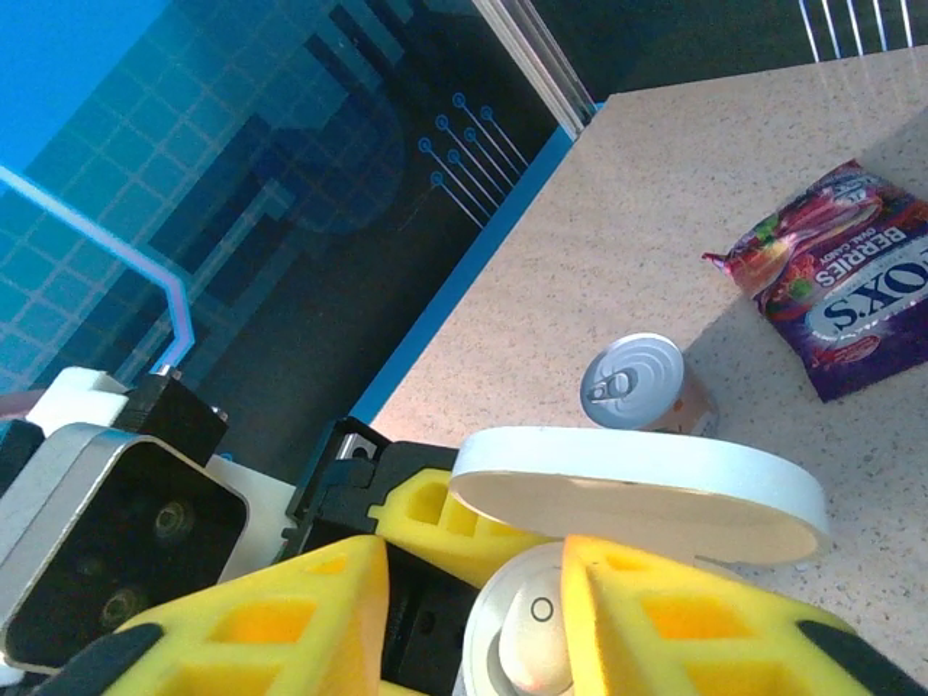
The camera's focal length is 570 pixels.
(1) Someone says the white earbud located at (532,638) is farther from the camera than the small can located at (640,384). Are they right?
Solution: no
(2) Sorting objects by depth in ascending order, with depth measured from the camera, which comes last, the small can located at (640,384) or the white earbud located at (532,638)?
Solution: the small can
